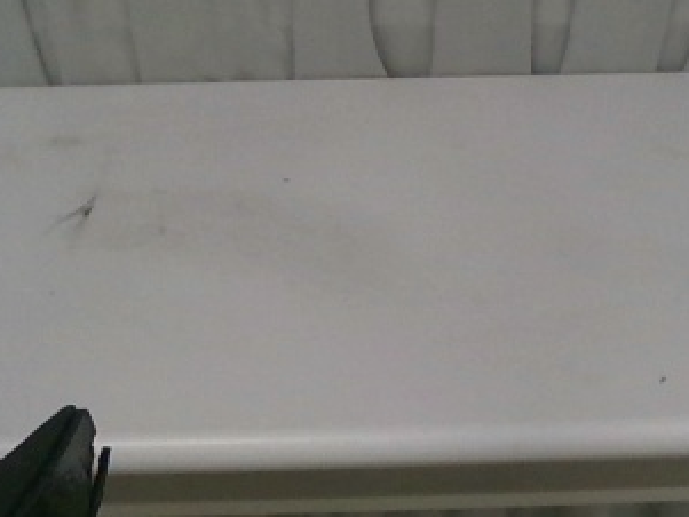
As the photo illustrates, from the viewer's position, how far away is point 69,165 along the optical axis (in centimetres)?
67.6

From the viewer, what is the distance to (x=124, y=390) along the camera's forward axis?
48.9 cm

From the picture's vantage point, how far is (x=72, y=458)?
0.308ft

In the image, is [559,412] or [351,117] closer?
[559,412]

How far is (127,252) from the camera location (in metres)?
0.590

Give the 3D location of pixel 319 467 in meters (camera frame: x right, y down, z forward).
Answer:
(-0.012, 0.102, 0.453)

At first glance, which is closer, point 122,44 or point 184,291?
point 184,291

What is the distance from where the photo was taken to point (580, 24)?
0.748 m

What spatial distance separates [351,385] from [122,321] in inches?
5.63

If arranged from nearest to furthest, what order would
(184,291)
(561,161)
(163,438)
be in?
1. (163,438)
2. (184,291)
3. (561,161)

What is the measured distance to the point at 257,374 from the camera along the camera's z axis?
1.634 feet

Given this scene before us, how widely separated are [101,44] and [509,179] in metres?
0.370

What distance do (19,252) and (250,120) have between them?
231 mm

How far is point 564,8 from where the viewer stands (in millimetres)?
763

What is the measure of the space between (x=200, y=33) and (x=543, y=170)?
30.2cm

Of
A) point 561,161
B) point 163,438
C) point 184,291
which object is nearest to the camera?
point 163,438

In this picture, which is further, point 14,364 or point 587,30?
point 587,30

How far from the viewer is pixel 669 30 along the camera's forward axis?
0.766m

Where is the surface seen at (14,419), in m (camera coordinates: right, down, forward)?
(-0.170, 0.083, 0.475)

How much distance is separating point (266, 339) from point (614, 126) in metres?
0.367

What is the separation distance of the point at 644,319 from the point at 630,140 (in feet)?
0.743

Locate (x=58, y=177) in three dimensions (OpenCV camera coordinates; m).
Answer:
(-0.208, -0.059, 0.661)

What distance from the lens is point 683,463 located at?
0.460 m
